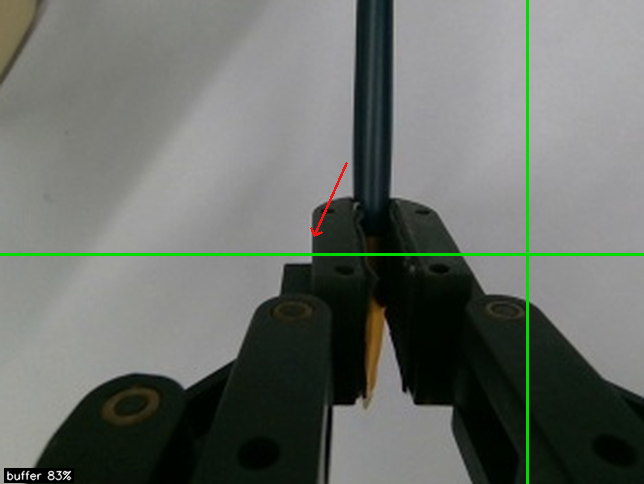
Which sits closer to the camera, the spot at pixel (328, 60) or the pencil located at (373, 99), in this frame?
pencil located at (373, 99)
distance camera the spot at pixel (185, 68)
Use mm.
147
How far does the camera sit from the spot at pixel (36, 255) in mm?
159
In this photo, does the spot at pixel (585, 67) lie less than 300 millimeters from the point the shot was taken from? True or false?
true
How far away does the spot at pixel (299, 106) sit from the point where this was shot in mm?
148
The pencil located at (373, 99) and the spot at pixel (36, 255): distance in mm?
128
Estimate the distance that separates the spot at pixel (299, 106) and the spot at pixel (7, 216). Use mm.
101
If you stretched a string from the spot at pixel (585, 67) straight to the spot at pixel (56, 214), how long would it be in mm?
174
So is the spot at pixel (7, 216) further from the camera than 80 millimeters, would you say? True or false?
true
